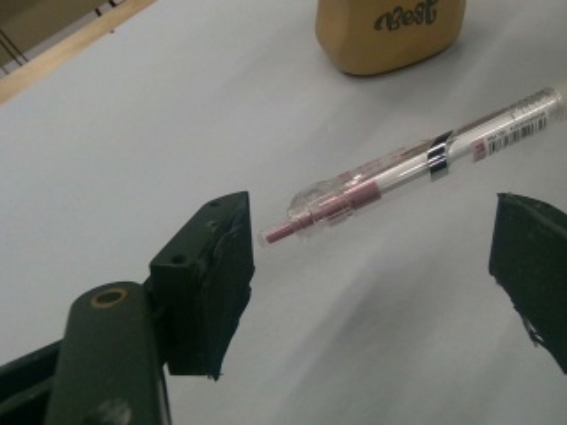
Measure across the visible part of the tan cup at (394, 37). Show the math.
Real size: about 7.7 cm
Edges: (318, 37), (456, 37)
Size in pixels = 456 - 318 = 138 px
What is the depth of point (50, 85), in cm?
29.9
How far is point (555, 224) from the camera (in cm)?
7.7
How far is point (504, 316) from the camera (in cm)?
13.3
